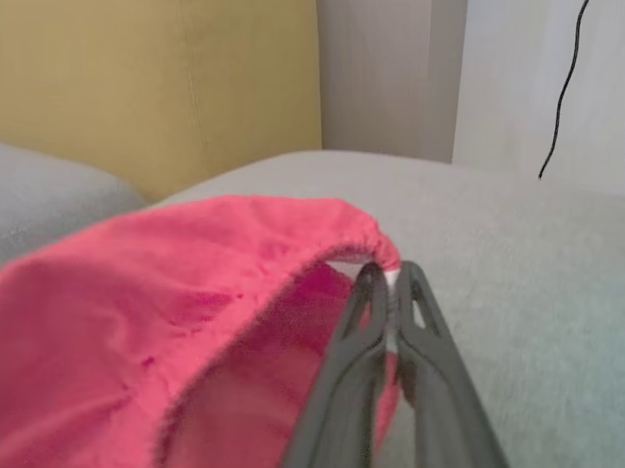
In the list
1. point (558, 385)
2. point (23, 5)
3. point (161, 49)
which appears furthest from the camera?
point (23, 5)

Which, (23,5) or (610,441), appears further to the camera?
(23,5)

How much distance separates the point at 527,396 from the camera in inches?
6.21

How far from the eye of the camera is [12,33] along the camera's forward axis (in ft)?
2.039

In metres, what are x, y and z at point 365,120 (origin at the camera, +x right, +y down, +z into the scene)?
(0.094, -0.200, 0.742)

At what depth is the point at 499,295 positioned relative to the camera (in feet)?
0.709

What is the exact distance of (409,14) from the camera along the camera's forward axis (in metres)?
0.629

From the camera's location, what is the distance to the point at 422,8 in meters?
0.617

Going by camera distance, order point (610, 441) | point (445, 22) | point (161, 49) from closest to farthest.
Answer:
1. point (610, 441)
2. point (161, 49)
3. point (445, 22)

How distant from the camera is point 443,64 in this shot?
716mm

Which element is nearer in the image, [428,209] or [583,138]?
[428,209]

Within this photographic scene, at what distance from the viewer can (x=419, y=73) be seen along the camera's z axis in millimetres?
661

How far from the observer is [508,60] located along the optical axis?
776 mm

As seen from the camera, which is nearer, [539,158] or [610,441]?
[610,441]

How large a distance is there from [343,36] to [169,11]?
29.7cm

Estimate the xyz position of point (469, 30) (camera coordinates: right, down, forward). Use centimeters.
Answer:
(30.7, -40.5, 79.7)

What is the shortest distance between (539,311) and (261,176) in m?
0.284

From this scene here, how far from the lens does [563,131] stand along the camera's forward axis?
2.518ft

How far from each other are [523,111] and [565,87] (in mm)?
89

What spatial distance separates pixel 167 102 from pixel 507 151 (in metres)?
0.659

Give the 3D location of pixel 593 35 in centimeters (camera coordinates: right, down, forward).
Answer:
(49.6, -35.7, 67.4)

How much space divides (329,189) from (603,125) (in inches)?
26.40

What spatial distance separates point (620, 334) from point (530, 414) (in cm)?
8.1
